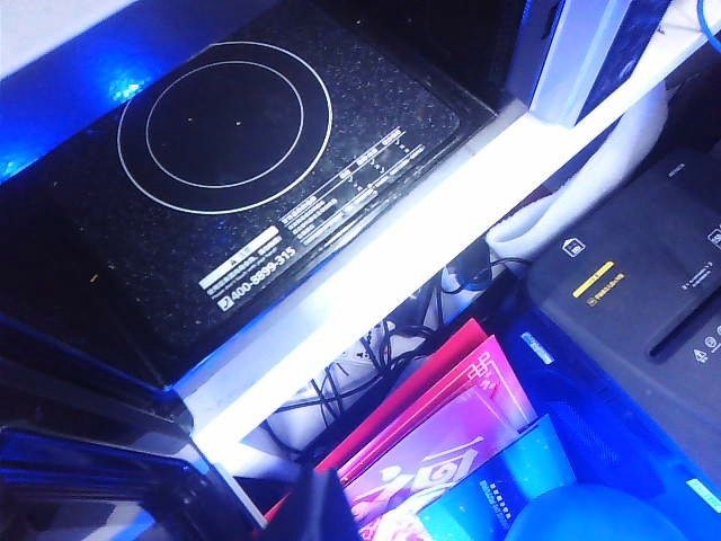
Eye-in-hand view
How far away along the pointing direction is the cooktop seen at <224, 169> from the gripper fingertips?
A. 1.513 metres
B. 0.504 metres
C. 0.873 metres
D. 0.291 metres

D.

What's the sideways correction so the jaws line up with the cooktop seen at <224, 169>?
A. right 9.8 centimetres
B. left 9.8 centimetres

B.

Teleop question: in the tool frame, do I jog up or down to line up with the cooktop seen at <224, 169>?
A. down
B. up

A.

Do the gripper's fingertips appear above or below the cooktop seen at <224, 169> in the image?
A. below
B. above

A.

